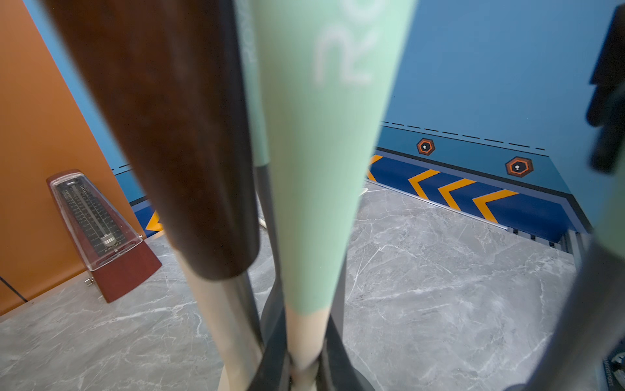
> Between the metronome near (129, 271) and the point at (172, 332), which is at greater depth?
metronome near (129, 271)
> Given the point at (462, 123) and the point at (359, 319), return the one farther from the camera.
point at (462, 123)
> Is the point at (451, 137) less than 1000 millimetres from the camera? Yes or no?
yes
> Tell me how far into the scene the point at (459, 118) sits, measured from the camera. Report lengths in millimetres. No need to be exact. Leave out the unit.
535
